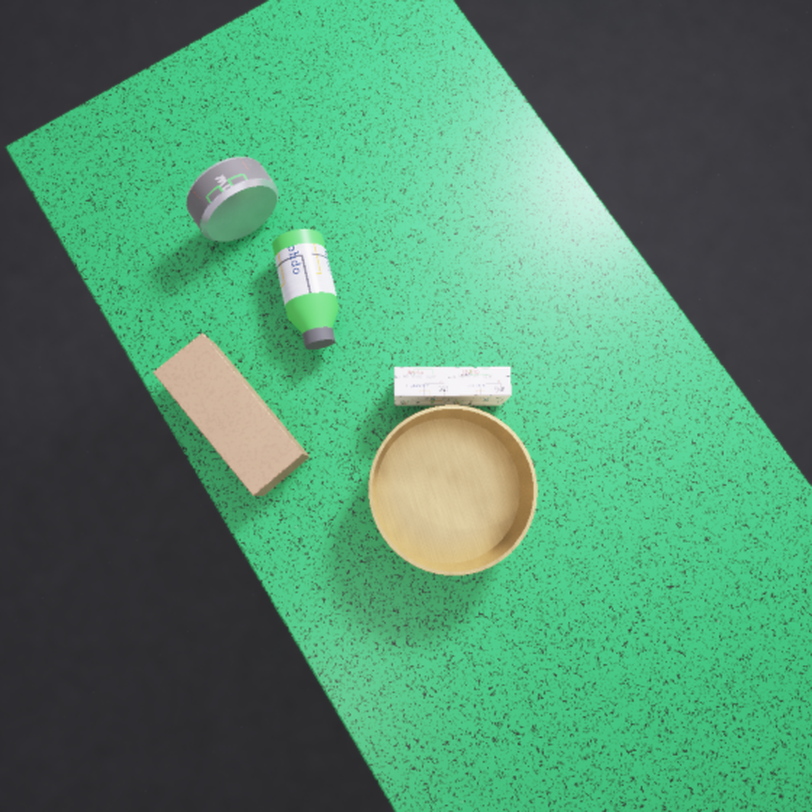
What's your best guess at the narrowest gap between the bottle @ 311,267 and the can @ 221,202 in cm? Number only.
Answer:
3.6
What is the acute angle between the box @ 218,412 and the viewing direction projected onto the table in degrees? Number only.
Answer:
42
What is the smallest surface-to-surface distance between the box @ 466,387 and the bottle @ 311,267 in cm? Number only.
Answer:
6.6
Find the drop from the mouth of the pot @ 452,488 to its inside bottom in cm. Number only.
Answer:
6.1
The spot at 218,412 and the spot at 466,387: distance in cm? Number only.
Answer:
23.0
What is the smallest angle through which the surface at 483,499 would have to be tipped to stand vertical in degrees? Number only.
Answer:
90
